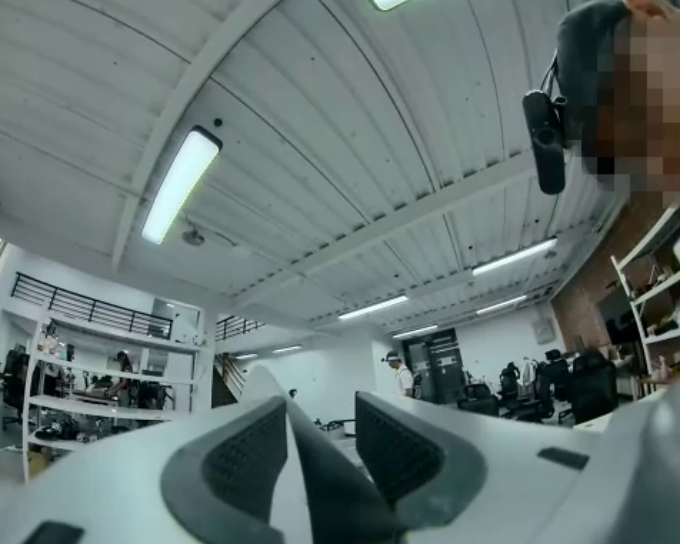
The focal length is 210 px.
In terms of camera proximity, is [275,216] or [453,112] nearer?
[453,112]

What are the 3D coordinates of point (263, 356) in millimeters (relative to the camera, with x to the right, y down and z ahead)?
(-2254, 2501, 5858)

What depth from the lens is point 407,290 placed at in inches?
161.95

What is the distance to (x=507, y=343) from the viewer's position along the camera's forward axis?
16.164ft

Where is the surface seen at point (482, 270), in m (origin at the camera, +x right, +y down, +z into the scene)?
(1.962, -0.043, 2.730)

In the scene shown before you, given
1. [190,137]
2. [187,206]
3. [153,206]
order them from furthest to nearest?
[187,206] > [153,206] > [190,137]

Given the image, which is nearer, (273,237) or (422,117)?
(422,117)

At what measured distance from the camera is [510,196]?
211.5cm

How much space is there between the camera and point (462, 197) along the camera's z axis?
184.3cm

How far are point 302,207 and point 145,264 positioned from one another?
7.953ft

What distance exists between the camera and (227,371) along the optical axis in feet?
18.461

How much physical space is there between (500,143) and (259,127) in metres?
1.987

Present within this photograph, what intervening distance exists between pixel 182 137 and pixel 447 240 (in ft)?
10.102

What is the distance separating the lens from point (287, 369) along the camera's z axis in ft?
17.666

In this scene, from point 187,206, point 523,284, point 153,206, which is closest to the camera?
point 153,206

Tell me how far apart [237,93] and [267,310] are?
3.740 m

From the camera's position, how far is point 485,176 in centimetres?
176.3

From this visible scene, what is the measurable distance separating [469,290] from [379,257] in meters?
2.856

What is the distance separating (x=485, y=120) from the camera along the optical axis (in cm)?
138.0

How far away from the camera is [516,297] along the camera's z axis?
4.454 m

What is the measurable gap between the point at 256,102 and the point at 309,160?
590 mm

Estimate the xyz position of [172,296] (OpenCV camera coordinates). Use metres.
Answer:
(-2.524, 0.335, 2.700)

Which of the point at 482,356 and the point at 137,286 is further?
the point at 482,356
